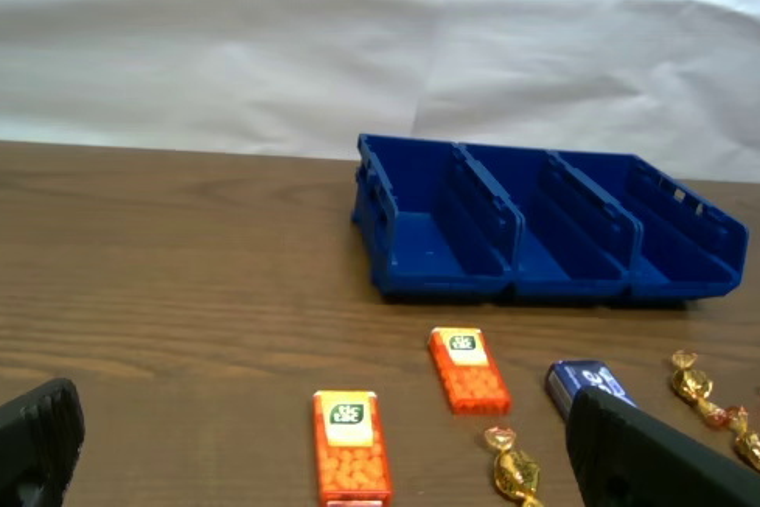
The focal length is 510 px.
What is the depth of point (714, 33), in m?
0.59
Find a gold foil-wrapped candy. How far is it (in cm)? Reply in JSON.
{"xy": [516, 468], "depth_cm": 27.1}
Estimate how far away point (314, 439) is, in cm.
28.5
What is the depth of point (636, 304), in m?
0.43
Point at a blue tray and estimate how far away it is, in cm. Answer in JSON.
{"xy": [488, 220], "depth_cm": 40.8}
